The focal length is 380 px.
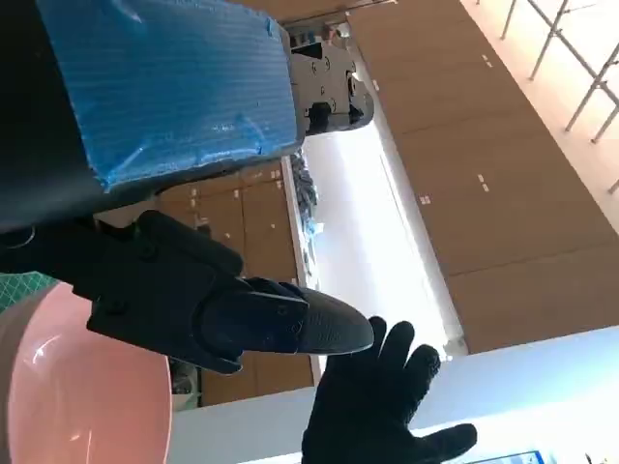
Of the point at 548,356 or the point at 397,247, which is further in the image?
the point at 397,247

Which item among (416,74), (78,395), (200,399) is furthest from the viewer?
(416,74)

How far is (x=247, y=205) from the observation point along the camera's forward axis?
7.177 ft

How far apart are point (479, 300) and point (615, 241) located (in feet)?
2.33

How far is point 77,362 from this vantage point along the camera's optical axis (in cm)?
29.9

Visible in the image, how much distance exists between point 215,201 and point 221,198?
4.3 cm

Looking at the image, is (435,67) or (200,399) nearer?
(200,399)

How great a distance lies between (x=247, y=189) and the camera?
224.6 centimetres

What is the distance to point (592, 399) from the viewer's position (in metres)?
0.87

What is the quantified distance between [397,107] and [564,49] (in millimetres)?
1601

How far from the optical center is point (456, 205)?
2.05 meters

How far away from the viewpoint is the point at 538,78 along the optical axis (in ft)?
9.56

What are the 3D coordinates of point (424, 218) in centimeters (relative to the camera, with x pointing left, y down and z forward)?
(-62.5, -8.4, 204.5)

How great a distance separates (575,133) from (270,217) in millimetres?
2194

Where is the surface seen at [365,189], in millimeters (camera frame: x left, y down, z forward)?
(-373, -293, 2494)

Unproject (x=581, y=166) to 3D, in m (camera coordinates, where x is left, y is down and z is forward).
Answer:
(-1.800, -0.447, 2.471)

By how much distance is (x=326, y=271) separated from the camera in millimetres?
2268

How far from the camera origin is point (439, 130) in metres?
2.31

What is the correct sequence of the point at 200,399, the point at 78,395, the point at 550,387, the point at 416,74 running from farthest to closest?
1. the point at 416,74
2. the point at 200,399
3. the point at 550,387
4. the point at 78,395

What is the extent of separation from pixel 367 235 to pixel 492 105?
1.11 meters

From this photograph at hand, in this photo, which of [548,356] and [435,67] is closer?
[548,356]

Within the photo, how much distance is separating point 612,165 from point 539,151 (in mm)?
751

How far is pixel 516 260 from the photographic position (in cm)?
183.5
